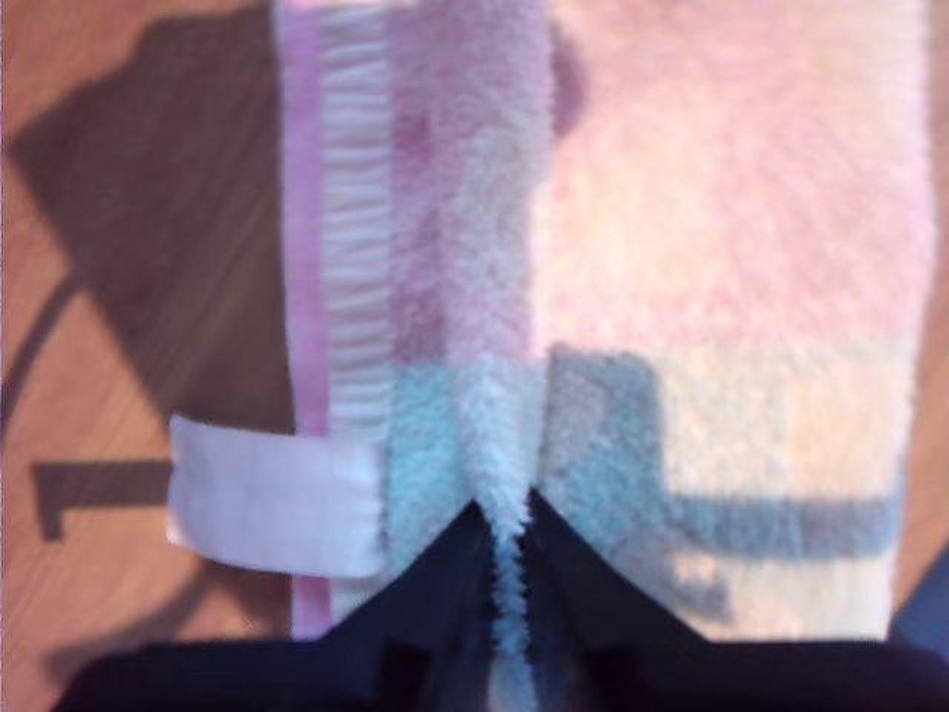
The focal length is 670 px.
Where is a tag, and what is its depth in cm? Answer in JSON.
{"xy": [275, 494], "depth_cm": 14.9}
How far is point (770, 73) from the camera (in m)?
0.14
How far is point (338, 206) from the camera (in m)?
0.14
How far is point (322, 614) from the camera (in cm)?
15.5
